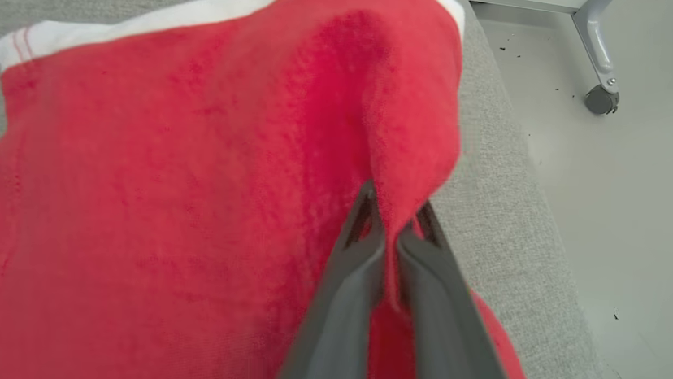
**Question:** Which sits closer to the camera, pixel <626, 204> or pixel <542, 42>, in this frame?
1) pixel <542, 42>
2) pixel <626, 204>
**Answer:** 2

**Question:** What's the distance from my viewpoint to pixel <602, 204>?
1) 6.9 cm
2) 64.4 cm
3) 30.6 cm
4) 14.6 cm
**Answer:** 2

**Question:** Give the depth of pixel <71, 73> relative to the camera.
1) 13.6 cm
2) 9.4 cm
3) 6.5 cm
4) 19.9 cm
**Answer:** 1

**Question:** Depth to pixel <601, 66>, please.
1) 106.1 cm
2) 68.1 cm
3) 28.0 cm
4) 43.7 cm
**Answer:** 2

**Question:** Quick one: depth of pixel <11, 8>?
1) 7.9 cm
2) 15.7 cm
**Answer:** 2

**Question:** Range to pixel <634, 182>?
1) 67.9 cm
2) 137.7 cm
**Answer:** 1

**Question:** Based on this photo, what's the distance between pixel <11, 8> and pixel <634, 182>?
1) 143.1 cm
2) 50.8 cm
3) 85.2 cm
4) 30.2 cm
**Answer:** 3

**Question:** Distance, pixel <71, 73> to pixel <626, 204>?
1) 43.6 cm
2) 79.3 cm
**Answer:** 2

